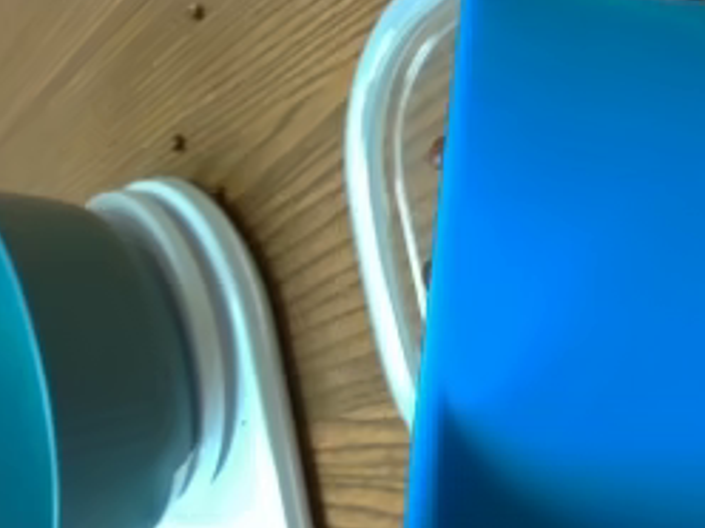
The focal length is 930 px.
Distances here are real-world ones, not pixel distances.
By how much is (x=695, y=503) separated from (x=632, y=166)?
0.04m

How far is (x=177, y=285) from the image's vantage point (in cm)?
35.8

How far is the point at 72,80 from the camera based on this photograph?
0.52 metres

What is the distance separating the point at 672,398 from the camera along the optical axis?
3.74 inches

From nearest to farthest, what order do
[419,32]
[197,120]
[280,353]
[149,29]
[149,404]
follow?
1. [419,32]
2. [149,404]
3. [280,353]
4. [197,120]
5. [149,29]

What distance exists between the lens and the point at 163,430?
0.34m

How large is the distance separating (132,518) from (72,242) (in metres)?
0.10

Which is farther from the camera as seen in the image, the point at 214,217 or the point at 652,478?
the point at 214,217

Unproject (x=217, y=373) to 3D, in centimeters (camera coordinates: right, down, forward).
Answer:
(-5.1, 4.2, 35.5)

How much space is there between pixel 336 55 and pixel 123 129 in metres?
0.18

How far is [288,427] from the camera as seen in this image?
364mm

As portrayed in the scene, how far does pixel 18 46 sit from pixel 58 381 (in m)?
0.34

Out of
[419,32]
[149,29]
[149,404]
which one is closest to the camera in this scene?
[419,32]

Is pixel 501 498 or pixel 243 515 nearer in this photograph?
pixel 501 498

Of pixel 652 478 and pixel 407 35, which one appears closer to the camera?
pixel 652 478

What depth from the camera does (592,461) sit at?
9.5 cm

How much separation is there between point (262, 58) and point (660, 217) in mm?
292

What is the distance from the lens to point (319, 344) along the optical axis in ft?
1.18

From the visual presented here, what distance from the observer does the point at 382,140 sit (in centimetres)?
21.2

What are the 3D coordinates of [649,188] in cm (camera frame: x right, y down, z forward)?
(3.2, -0.8, 9.8)

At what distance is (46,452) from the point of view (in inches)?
17.20

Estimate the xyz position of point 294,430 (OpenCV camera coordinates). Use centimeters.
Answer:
(-2.3, 6.8, 37.7)

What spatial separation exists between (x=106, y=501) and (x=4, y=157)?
1.181 feet
